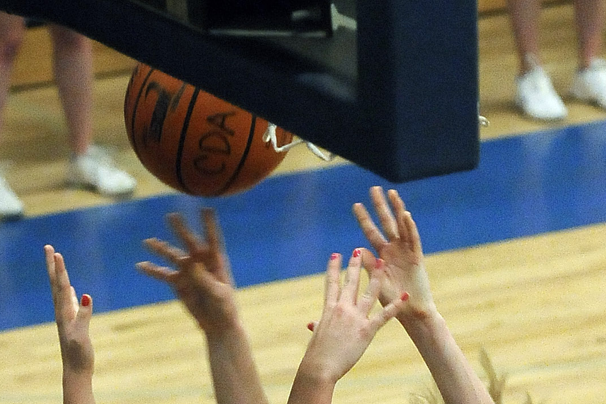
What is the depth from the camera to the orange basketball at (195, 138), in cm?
752.3
